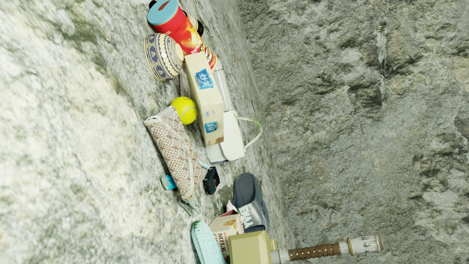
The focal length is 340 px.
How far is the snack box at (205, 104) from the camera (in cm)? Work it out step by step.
Opposite edges: (194, 53), (219, 143)
Real size parallel to the image plane: about 23.6 cm
Size in the image = sqrt((219 - 194)^2 + (143 - 53)^2) = 93 px
Depth = focal length * real size / size in the image = 340 * 23.6 / 93 = 86.3 cm
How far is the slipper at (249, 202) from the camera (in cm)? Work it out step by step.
Opposite edges: (240, 174), (257, 231)
Real size parallel to the image plane: about 20.2 cm
Size in the image = sqrt((257 - 240)^2 + (231 - 174)^2) = 59 px
Depth = focal length * real size / size in the image = 340 * 20.2 / 59 = 116.4 cm
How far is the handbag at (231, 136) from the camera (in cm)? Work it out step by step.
Opposite edges: (237, 113), (211, 162)
Real size parallel to the image plane: about 16.4 cm
Size in the image = sqrt((237 - 211)^2 + (162 - 113)^2) = 55 px
Depth = focal length * real size / size in the image = 340 * 16.4 / 55 = 101.4 cm
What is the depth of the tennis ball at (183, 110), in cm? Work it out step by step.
Opposite edges: (177, 97), (193, 121)
Real size parallel to the image plane: about 6.7 cm
Size in the image = sqrt((193 - 177)^2 + (121 - 97)^2) = 29 px
Depth = focal length * real size / size in the image = 340 * 6.7 / 29 = 78.6 cm
